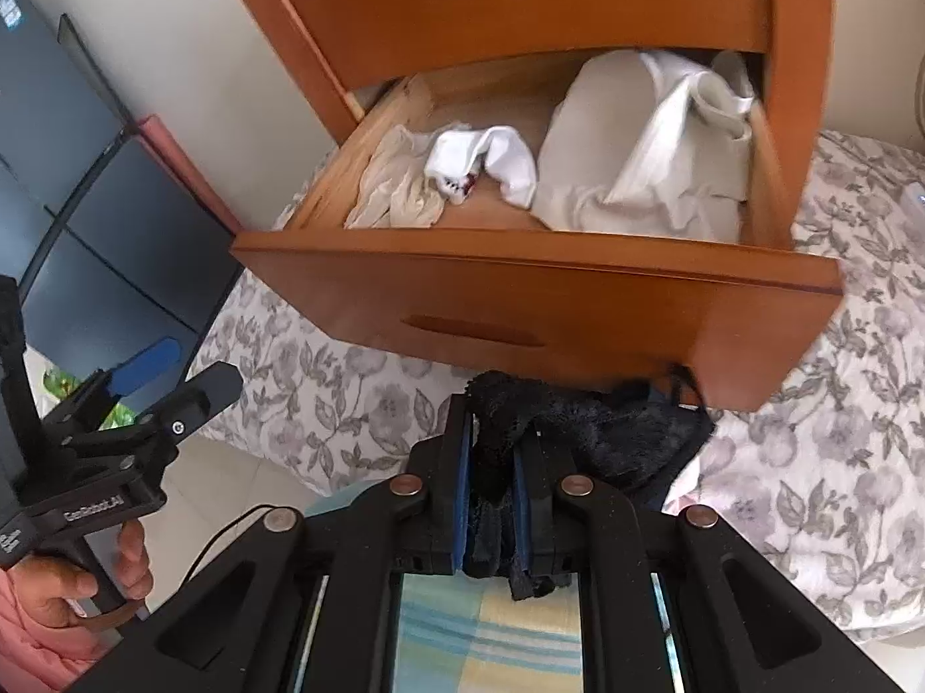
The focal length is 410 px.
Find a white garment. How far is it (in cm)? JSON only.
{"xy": [453, 165], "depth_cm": 32.5}
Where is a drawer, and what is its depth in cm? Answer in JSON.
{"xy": [479, 290], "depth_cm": 20.4}
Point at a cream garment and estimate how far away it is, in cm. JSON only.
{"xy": [645, 150], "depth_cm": 24.3}
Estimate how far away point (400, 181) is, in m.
0.354
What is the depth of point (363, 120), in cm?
38.3
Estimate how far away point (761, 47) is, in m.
0.192
